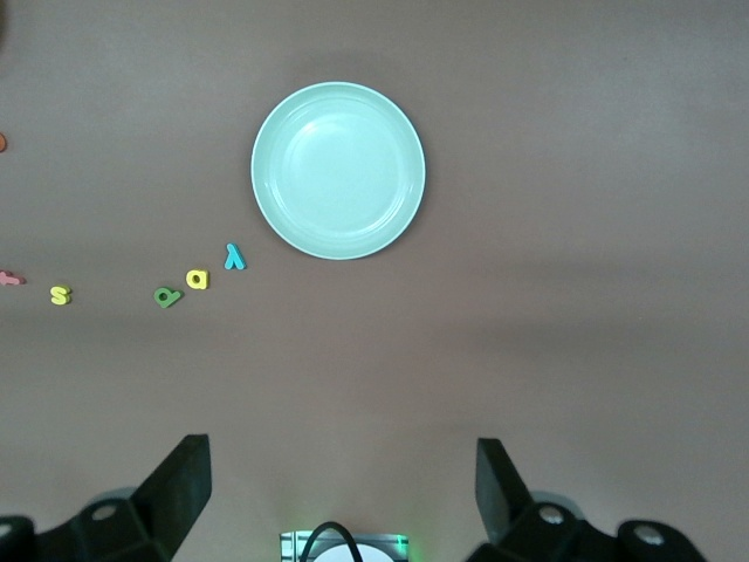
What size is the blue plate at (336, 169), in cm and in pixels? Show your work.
Real span ~ 19.7 cm
Edges: (310, 253), (365, 87)
Span in the image = sqrt((365 - 310)**2 + (253 - 87)**2) = 175 px
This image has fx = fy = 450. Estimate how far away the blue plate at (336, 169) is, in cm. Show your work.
Depth = focal length * real span / span in the image = 450 * 19.7 / 175 = 50.7 cm
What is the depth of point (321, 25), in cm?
49.5
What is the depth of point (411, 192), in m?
0.529
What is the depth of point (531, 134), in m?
0.525
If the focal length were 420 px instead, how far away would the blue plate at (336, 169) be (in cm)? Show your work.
Depth = focal length * real span / span in the image = 420 * 19.7 / 175 = 47.3 cm
